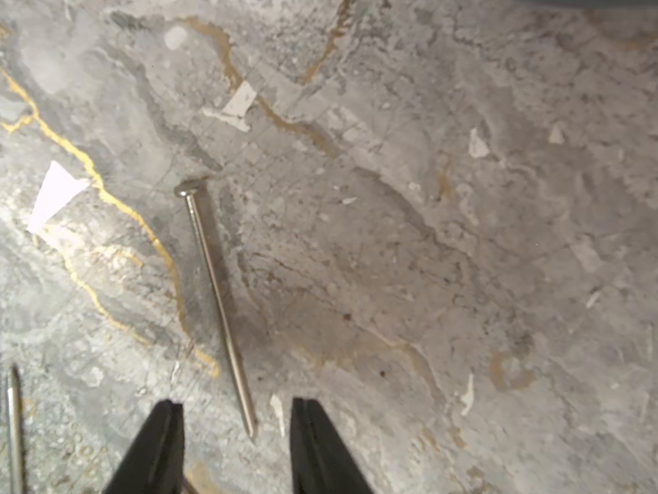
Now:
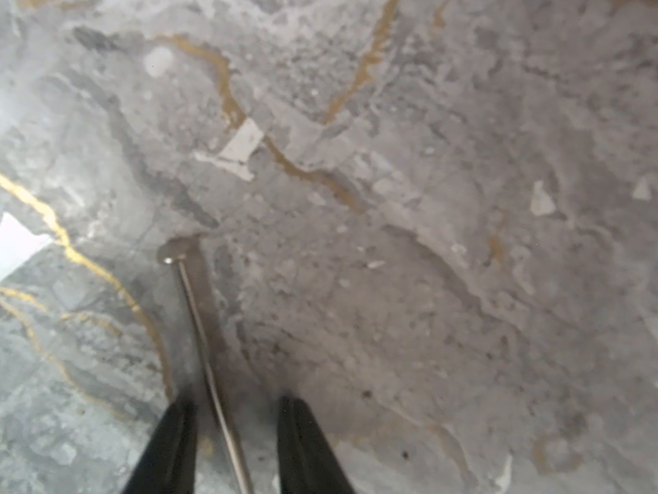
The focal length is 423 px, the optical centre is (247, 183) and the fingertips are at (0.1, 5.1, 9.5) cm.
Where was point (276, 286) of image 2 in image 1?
[269, 221]
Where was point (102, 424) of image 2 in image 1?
[125, 348]
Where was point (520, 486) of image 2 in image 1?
[482, 402]
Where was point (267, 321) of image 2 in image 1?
[262, 251]
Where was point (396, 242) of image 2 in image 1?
[364, 181]
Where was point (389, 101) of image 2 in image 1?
[352, 65]
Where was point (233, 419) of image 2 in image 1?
[236, 341]
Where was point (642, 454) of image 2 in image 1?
[583, 370]
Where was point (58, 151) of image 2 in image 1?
[97, 110]
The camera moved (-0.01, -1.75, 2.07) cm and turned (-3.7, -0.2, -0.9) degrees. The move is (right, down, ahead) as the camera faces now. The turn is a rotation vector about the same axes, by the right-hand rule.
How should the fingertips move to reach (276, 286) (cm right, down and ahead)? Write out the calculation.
Same point in image 1: (269, 221)
Lens distortion: small
With the camera's turn undone = (269, 221) rotated by (3.7, 0.2, 0.9) degrees = (270, 194)
Shift in y = 194 - 286 = -92 px
Pixels from centre = 194 - 183 = 11 px
Depth = (focal length * move down - pixels from centre * move ahead) / shift = (423 * (-1.75) - 11 * 2.07) / (-92) = (-740.25 - 22.77) / (-92) = -763.02 / (-92) = 8.3 cm
Right of the camera = (x - centre x) * depth / focal length = (276 - 247) * 8.3 / 423 = 0.6 cm
Down from the camera = (y - centre y) * depth / focal length = (286 - 183) * 8.3 / 423 = 2.0 cm
Offset = (right, down, depth) - fingertips = (0.6, 2.0, 8.3) - (0.1, 5.1, 9.5) = (0.5, -3.1, -1.2) cm
Between the fingers? no
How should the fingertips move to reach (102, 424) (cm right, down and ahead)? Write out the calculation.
Same point in image 1: (125, 348)
Lens distortion: small
With the camera's turn undone = (125, 348) rotated by (3.7, 0.2, 0.9) degrees = (127, 315)
Shift in y = 315 - 424 = -109 px
Pixels from centre = 315 - 183 = 132 px
Depth = (focal length * move down - pixels from centre * move ahead) / shift = (423 * (-1.75) - 132 * 2.07) / (-109) = (-740.25 - 273.24) / (-109) = -1013.49 / (-109) = 9.3 cm
Right of the camera: about -3.2 cm
Down from the camera: about 4.9 cm
Offset = (right, down, depth) - fingertips = (-3.2, 4.9, 9.3) - (0.1, 5.1, 9.5) = (-3.3, -0.2, -0.2) cm
Between the fingers? maybe
